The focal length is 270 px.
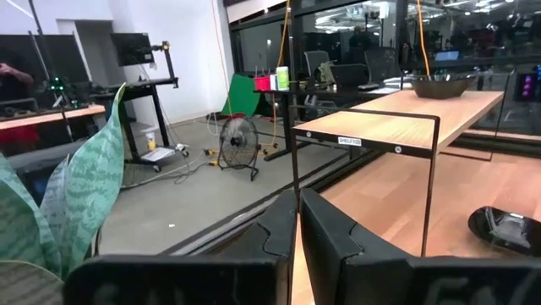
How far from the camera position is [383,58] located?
3.172 m

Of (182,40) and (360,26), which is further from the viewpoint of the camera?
(182,40)

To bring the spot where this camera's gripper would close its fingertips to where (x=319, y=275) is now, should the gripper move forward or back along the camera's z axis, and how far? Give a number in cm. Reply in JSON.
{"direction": "back", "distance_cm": 3.3}

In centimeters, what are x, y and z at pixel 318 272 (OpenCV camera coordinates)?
(1.3, 3.3, 7.8)

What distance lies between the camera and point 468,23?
307.1cm

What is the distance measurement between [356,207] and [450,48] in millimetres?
3614

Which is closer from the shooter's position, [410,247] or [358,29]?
[410,247]

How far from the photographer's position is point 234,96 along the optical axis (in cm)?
501.7

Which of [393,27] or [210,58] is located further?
[210,58]

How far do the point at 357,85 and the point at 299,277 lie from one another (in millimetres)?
2562

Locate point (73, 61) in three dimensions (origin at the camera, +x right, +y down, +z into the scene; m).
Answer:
(-2.025, -0.951, 2.755)

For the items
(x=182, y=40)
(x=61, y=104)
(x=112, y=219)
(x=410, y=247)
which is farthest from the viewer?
(x=182, y=40)

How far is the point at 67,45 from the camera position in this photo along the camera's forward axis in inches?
106.46

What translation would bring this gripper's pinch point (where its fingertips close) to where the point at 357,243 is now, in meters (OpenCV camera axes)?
(0.009, 0.001, -0.047)

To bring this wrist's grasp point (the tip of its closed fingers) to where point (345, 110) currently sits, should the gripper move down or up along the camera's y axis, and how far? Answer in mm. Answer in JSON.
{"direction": "up", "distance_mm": 97}

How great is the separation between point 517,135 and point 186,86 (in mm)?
4656

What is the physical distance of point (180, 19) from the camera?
433.0 centimetres

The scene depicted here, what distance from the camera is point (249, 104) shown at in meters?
4.876

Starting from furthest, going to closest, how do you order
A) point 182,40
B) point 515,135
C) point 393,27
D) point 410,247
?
1. point 182,40
2. point 393,27
3. point 515,135
4. point 410,247

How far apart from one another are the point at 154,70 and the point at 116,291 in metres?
3.951

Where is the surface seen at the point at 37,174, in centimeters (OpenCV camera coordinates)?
(-97.6, 8.2, 112.3)

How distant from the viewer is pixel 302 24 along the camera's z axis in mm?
3841

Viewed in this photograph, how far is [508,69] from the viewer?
3.019 m

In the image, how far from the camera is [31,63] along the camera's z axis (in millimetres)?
2465

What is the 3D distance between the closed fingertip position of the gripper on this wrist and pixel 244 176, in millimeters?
2858

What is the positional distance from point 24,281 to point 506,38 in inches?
162.09

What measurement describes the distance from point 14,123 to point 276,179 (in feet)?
7.106
